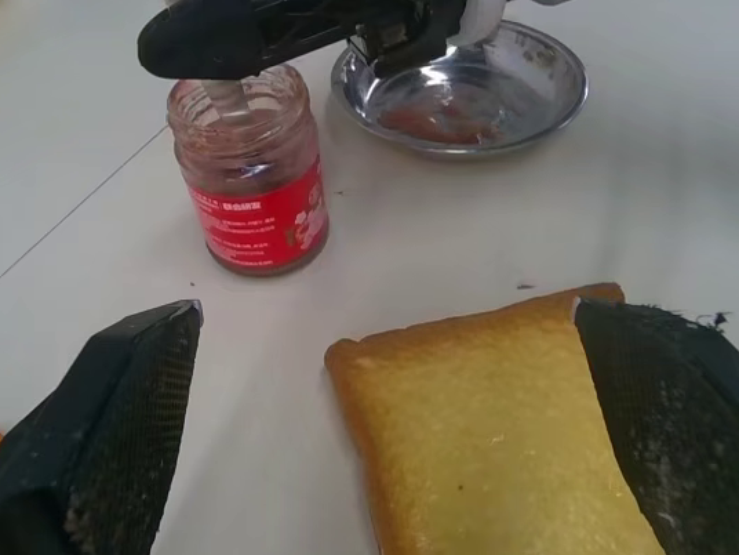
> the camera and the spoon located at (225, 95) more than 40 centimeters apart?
no
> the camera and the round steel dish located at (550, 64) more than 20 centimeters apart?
yes
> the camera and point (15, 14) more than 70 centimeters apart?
no
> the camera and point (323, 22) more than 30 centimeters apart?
no
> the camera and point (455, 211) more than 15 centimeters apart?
yes
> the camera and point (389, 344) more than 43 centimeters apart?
no
